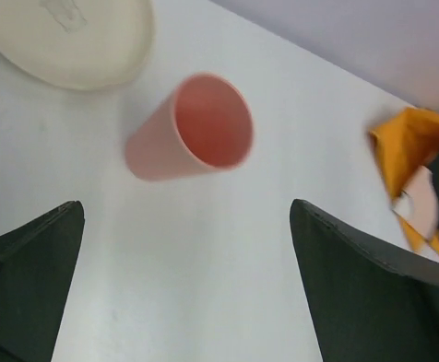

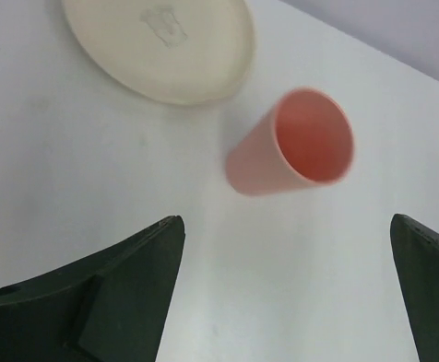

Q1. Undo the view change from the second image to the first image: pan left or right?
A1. left

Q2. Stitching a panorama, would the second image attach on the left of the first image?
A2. yes

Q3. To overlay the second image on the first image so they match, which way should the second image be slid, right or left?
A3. left

